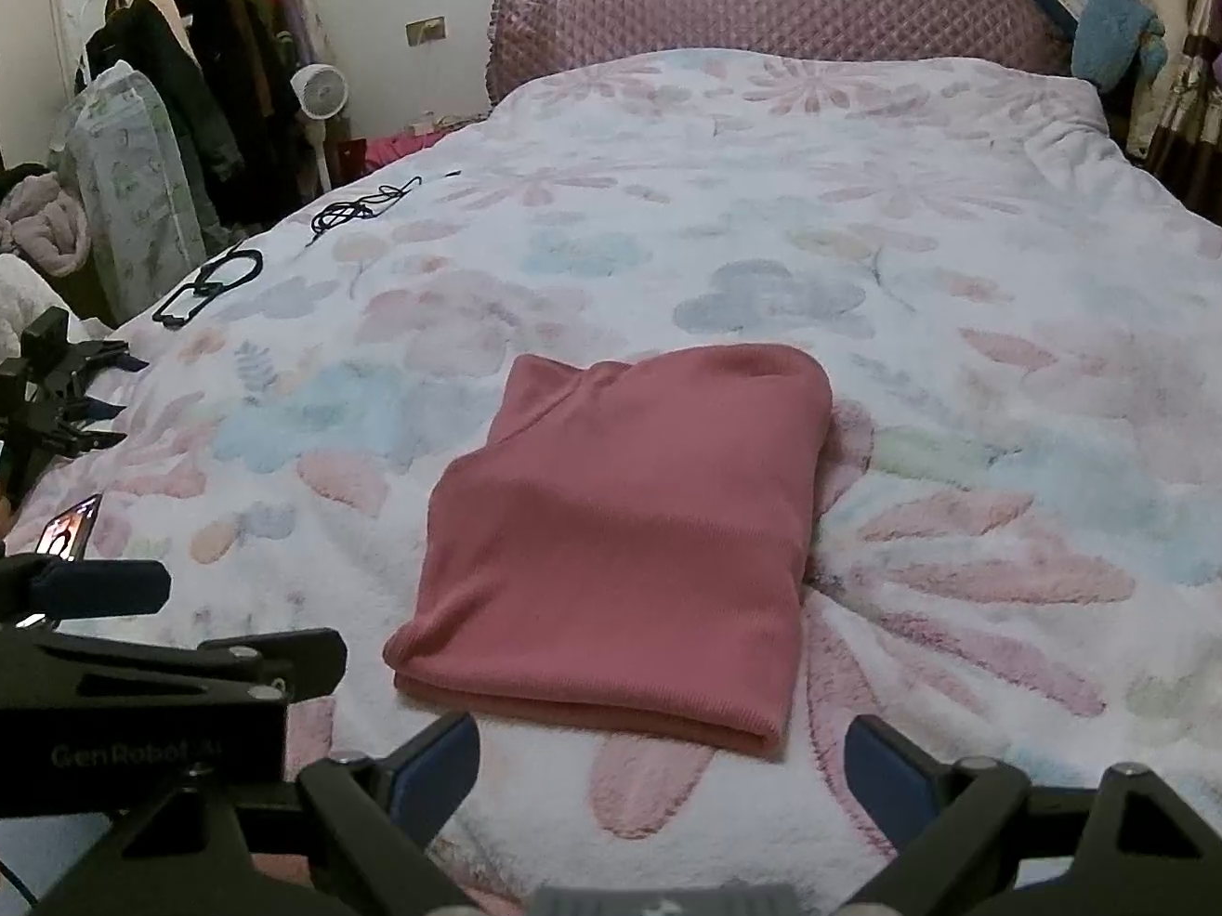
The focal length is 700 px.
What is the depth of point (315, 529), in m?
0.364
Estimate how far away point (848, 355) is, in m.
0.512
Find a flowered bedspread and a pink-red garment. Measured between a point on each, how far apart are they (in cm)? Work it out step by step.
Flowered bedspread: at (1119, 497), depth: about 37.9 cm
Pink-red garment: at (618, 551), depth: about 32.7 cm
Offset in the image plane: about 31.4 cm
Depth offset = 37.9 - 32.7 = 5.2 cm
Distance = sqrt(offset in the image plane^2 + depth offset^2) = sqrt(31.4^2 + 5.2^2) = 31.8 cm
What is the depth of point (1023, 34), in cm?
138.4
